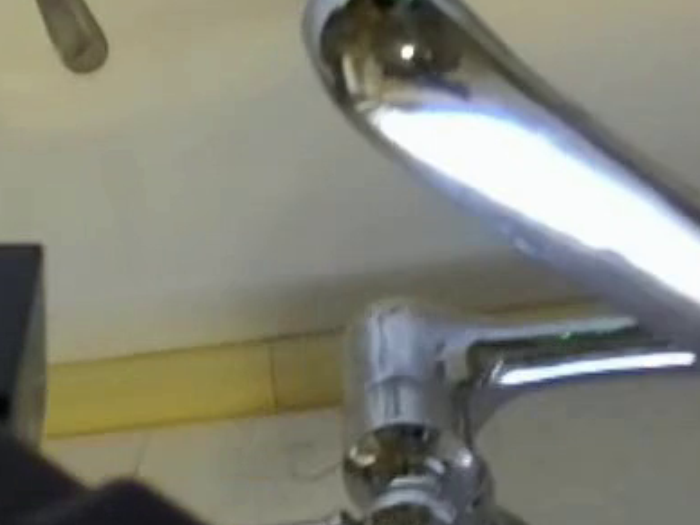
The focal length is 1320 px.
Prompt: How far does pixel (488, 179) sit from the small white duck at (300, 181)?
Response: I don't see any small white duck in this image.

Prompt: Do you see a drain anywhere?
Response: No

Prompt: Point to any spout, then give the depth in cm.
Response: (547, 165), 23.4 cm

Prompt: how far apart pixel (359, 49) and pixel (635, 511)
Response: 23.9 cm

